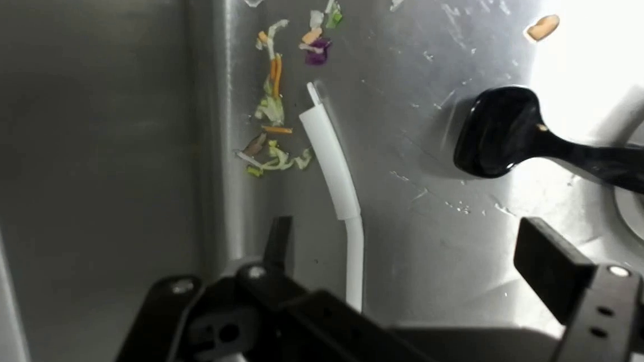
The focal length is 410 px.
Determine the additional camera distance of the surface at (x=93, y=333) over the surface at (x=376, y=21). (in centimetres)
approximately 11.3 centimetres

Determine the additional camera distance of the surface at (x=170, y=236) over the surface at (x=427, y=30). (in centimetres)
approximately 7.5 centimetres

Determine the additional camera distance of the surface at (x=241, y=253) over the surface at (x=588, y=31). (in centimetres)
approximately 8.6 centimetres

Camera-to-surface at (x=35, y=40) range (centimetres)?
approximately 28.1 centimetres

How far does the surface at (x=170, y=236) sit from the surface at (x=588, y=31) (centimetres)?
approximately 30.9 centimetres

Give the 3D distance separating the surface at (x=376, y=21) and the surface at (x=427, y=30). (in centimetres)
approximately 3.1 centimetres

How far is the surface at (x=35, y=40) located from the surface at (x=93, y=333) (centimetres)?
approximately 24.3 centimetres

